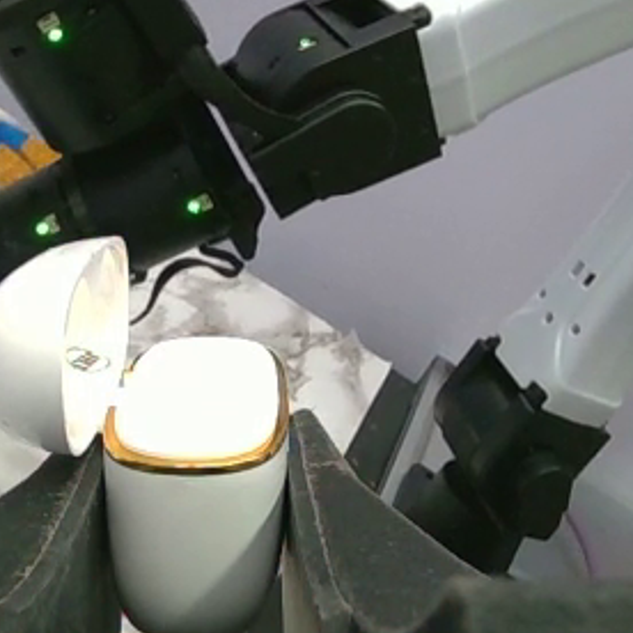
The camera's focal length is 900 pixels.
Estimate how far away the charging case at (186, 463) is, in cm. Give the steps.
Physical span ≈ 5.0 cm
Endpoints: (44, 254), (269, 585)
Span in pixels = √((269 − 44)² + (585 − 254)²) = 400 px
Distance from the camera = focal length × physical span ÷ span in pixels = 900 × 5.0 ÷ 400 = 11.2 cm
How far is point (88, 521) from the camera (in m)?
0.100
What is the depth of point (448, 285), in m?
0.811
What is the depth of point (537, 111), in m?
0.738
